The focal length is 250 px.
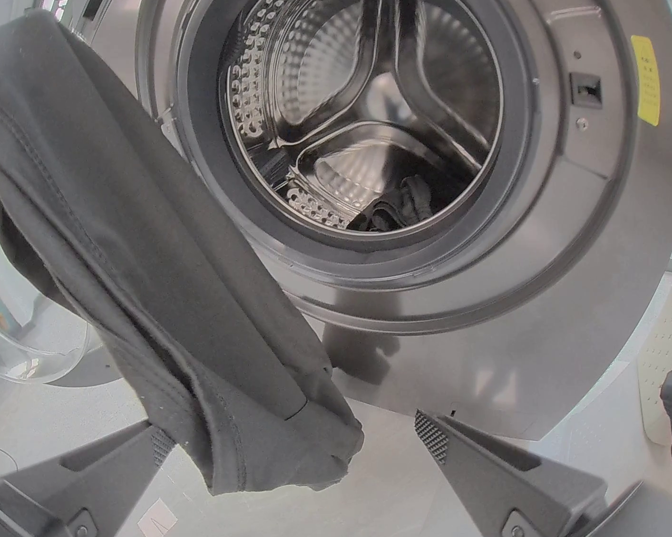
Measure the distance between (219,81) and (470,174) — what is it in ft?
1.340

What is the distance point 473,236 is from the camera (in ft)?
0.590

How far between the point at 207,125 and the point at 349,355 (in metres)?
0.353

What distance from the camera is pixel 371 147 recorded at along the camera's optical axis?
17.74 inches

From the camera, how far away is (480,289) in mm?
210

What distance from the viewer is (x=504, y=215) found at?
162 millimetres

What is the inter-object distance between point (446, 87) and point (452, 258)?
1.085 feet

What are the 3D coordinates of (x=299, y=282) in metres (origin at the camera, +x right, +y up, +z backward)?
(-0.046, -0.017, -0.309)

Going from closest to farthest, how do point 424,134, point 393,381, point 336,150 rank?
point 393,381 → point 424,134 → point 336,150

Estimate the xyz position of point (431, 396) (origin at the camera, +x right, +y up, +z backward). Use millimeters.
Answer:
(137, -173, -310)

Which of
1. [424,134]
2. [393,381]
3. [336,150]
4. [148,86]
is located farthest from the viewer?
[336,150]

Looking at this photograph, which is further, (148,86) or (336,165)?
(336,165)

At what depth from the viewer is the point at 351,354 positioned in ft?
1.115

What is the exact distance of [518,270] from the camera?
0.602 ft

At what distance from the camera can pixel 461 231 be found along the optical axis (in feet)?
0.599

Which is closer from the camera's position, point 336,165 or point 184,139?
point 184,139

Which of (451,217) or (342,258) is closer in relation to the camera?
(451,217)

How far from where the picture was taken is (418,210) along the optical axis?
315mm

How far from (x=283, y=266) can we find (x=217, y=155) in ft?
0.530

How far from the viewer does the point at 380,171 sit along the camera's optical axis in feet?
1.543

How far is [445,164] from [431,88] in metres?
0.130

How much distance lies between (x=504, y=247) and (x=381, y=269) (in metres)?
0.109

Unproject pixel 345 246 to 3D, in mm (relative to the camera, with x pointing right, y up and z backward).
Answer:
(13, 28, -313)
